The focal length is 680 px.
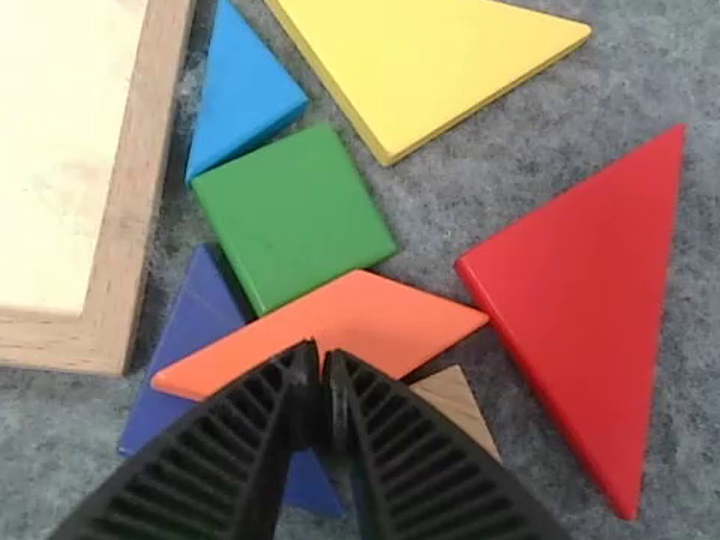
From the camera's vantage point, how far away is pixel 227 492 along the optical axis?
93 mm

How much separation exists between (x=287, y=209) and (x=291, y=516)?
64 mm

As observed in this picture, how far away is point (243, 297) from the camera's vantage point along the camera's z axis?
0.15 m

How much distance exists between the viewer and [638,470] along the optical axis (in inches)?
5.82

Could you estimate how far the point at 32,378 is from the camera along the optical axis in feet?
0.46

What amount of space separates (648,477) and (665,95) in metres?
0.10

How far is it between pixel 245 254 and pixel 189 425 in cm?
5.1

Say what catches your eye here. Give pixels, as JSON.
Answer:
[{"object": "small brown triangle", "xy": [456, 405]}]

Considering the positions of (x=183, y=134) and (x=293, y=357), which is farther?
(x=183, y=134)

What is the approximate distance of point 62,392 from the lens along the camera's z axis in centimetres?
13.9

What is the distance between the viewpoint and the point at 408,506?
0.298 ft

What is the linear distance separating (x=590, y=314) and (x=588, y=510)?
0.04 metres

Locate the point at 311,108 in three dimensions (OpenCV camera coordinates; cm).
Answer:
(-1.2, -3.9, 16.2)

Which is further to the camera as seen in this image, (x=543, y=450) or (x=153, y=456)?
(x=543, y=450)

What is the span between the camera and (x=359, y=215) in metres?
0.15

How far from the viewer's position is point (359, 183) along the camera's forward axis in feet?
0.50

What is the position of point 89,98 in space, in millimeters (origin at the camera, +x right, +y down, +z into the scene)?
(-59, -38, 148)

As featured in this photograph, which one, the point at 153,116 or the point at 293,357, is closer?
the point at 293,357
